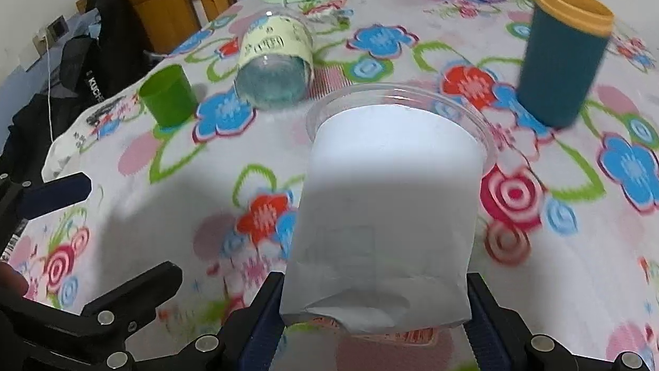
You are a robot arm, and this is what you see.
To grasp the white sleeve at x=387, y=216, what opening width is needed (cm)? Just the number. 6.0
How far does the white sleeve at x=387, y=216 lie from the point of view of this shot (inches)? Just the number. 3.8
